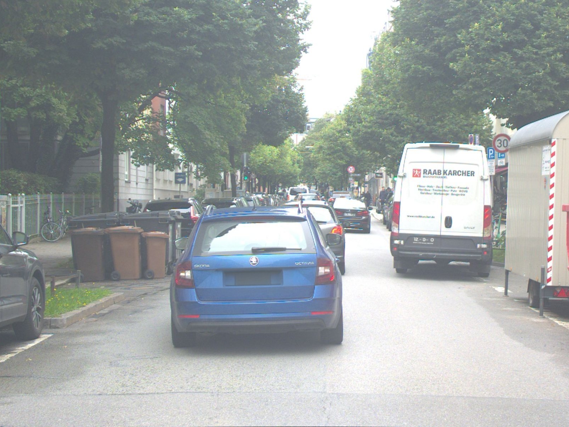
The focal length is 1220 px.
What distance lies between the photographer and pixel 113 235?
24.2 m

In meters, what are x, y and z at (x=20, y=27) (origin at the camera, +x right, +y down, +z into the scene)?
(-4.04, -2.84, 18.69)

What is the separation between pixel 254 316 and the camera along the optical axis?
11336mm

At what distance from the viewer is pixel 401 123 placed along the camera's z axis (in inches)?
2561

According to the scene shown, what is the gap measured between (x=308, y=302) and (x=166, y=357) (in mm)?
1479

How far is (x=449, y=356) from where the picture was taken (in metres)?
12.0

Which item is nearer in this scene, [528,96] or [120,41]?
[120,41]

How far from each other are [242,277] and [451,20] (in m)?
22.4

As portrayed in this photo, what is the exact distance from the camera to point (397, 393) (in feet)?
31.7

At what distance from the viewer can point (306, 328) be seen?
1143cm

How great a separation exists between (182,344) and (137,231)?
12074 mm

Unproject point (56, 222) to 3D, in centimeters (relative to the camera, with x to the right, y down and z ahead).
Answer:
(-758, 28, 4058)

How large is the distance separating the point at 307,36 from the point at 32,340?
17.0 meters

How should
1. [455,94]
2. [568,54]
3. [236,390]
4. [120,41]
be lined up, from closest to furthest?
[236,390], [120,41], [568,54], [455,94]

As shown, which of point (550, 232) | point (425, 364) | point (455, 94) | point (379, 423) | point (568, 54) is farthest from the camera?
point (455, 94)

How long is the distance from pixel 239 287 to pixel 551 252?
6.76m

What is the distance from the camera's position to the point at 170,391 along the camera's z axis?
32.3 feet

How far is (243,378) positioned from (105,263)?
46.2 ft

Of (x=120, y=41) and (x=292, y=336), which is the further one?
(x=120, y=41)

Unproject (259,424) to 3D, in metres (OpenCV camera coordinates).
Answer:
(-0.17, 1.42, 8.27)

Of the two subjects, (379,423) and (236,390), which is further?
(236,390)

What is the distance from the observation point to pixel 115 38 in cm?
2529

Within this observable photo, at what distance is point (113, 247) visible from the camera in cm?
2423
